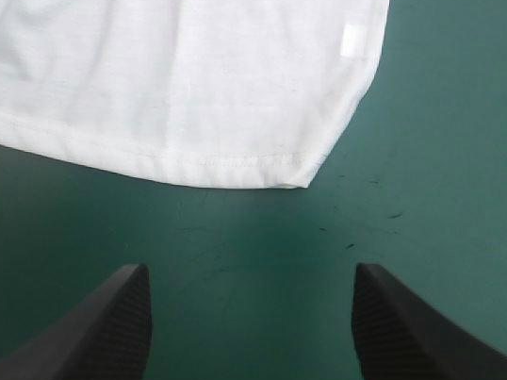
Q1. Where is the T-shirt @ [192, 78] left-right relative to the gripper fingers, and how far? No need to be exact. Say it as you would aloud.
A1. three centimetres to the left

Q2. In the wrist cam view, is the T-shirt @ [192, 78] up or down from where the gripper points, and by how much? No need to be exact. Say it as you would aloud.
A2. three centimetres up

Q3. If the end effector travels 40 centimetres straight along where it's pointed, does it stop short of the T-shirt @ [192, 78]? Return a boolean.
A3. false

